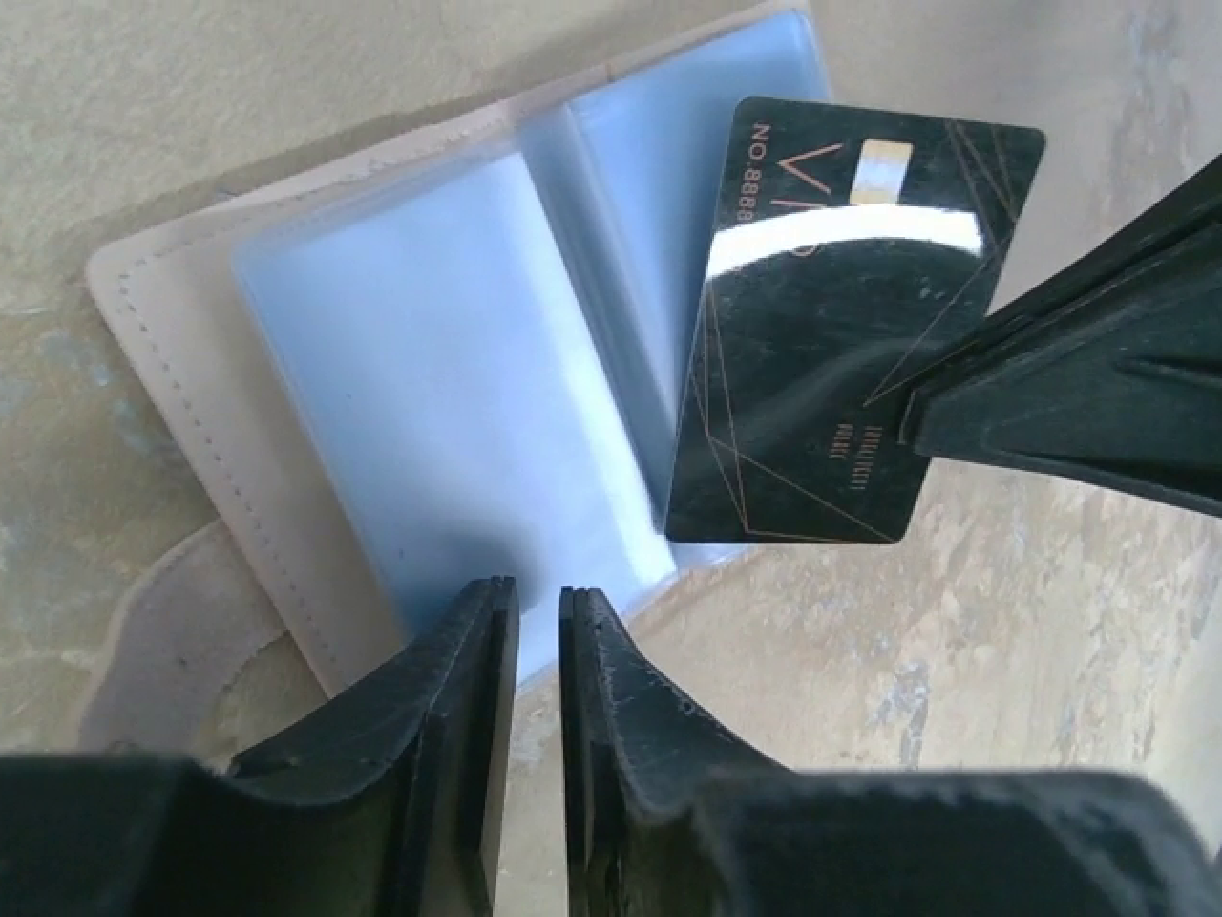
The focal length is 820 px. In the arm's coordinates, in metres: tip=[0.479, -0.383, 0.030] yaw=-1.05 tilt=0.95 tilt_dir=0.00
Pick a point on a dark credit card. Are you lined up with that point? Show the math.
Dark credit card: at (873, 199)
Where the gripper would land if lowered straight down: (500, 588)
Error right in the image ≈ 0.045 m
Error up in the image ≈ 0.071 m
Image right, in the arm's axes = (cos(yaw), sin(yaw)) = (cos(-1.05), sin(-1.05)) = (0.498, -0.867)
Image up, in the arm's axes = (-sin(yaw), cos(yaw)) = (0.867, 0.498)
Move = error right × image right + error up × image up = 0.045 × (0.498, -0.867) + 0.071 × (0.867, 0.498) = (0.084, -0.004) m
Goal = tip + move = (0.479, -0.383) + (0.084, -0.004) = (0.563, -0.387) m
Distance to move = √(0.084² + (-0.004)²) = 0.084 m
Lined up (within 0.02 m)? 0.084 ≥ 0.02, so no
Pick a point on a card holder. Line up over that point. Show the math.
Card holder: at (474, 297)
Where the gripper would land if lowered straight down: (500, 588)
Error right in the image ≈ -0.011 m
Error up in the image ≈ 0.053 m
Image right, in the arm's axes = (cos(yaw), sin(yaw)) = (cos(-1.05), sin(-1.05)) = (0.498, -0.867)
Image up, in the arm's axes = (-sin(yaw), cos(yaw)) = (0.867, 0.498)
Move = error right × image right + error up × image up = -0.011 × (0.498, -0.867) + 0.053 × (0.867, 0.498) = (0.040, 0.036) m
Goal = tip + move = (0.479, -0.383) + (0.040, 0.036) = (0.519, -0.347) m
Distance to move = √(0.040² + 0.036²) = 0.054 m
Lined up before the move (within 0.02 m)? 0.054 ≥ 0.02, so no
